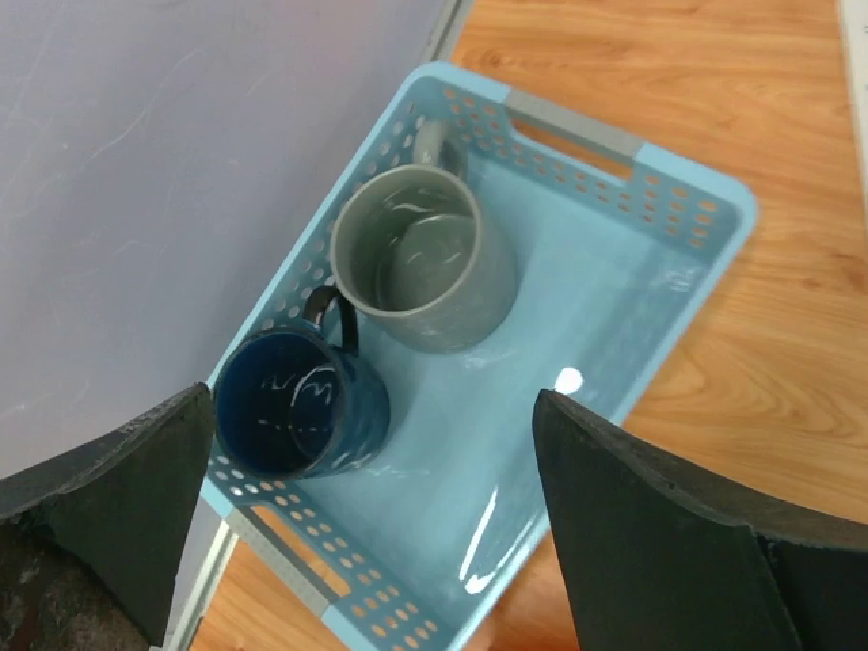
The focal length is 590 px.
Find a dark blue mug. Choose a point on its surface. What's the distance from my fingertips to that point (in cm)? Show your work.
Where the fingertips would meet: pixel (372, 399), depth ≈ 14.9 cm
Dark blue mug: pixel (301, 393), depth ≈ 39.8 cm
Ahead = object depth - fingertip depth = 39.8 - 14.9 = 24.9 cm
Right of the fingertips ≈ -5.0 cm
Down from the fingertips ≈ 2.5 cm
Total distance = √(ahead² + right² + down²) = √(24.9² + (-5.0)² + 2.5²) = 25.5 cm
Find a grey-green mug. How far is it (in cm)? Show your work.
Location: (425, 274)
Opposite edges: (367, 183), (504, 318)
Size in the image = √((504 - 367)² + (318 - 183)²) = 192 px
True size ≈ 11.8 cm
Distance from the camera = focal length × true size / size in the image = 590 × 11.8 / 192 = 36.3 cm
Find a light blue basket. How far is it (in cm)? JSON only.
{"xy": [425, 522], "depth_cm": 37.4}
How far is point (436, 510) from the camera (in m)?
0.373
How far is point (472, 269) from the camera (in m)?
0.310
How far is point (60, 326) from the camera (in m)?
0.306
